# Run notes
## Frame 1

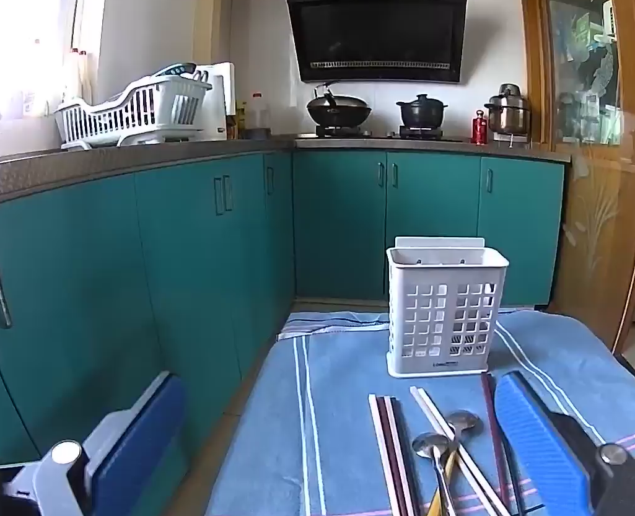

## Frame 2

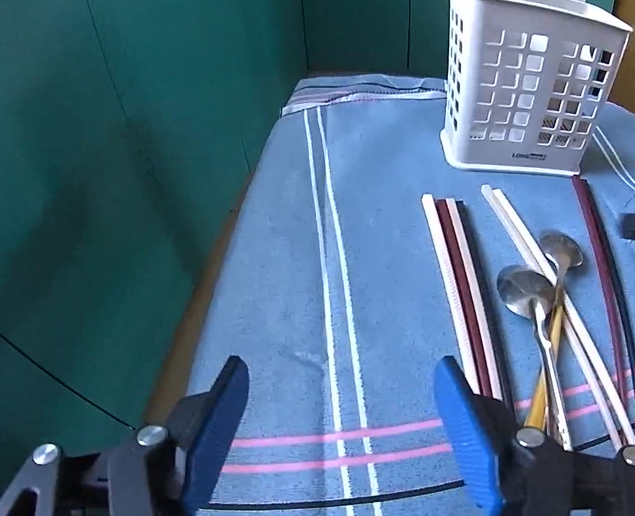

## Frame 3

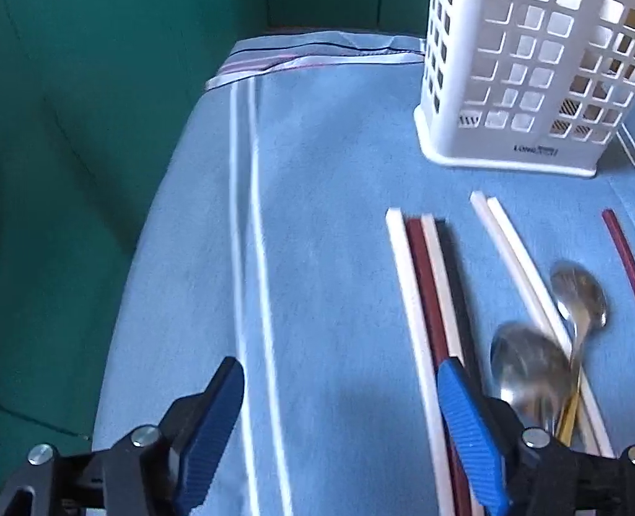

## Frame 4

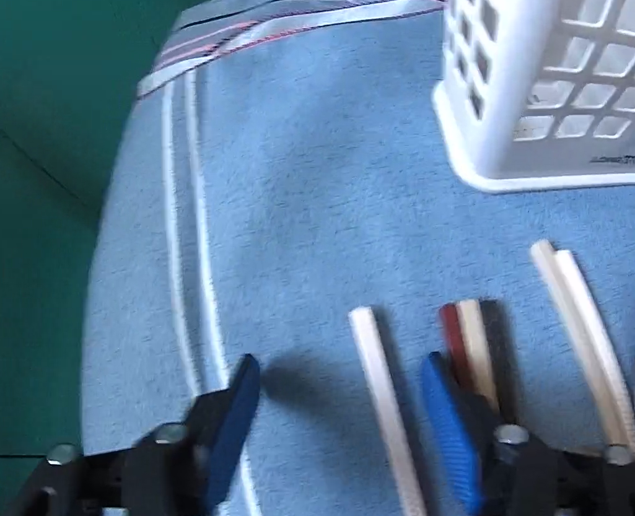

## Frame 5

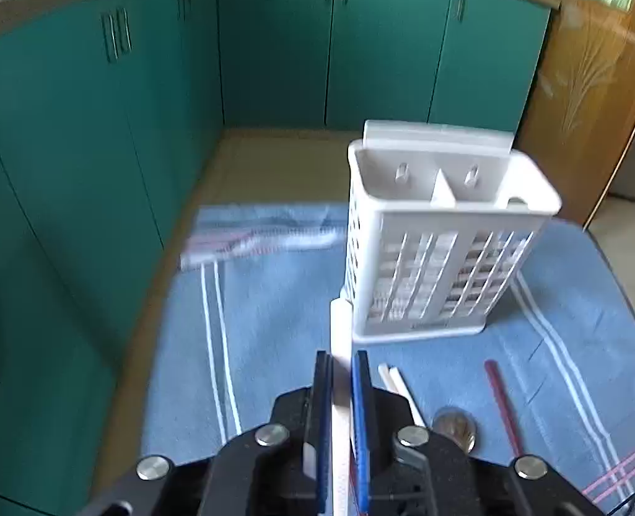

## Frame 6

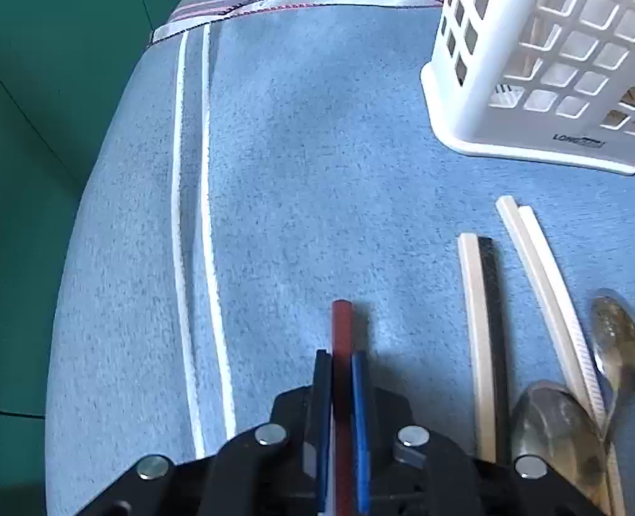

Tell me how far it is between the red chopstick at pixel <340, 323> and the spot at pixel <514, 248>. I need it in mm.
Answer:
Approx. 83 millimeters
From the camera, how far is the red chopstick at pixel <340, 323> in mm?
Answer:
Approx. 133 millimeters
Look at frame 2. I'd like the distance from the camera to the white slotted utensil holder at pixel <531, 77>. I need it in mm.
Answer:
Approx. 234 millimeters
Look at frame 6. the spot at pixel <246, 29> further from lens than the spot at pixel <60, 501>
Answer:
Yes
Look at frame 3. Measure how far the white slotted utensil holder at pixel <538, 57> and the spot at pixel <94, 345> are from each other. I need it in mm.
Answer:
Approx. 700 millimeters
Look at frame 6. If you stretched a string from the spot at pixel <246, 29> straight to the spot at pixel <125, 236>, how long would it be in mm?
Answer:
Approx. 138 millimeters
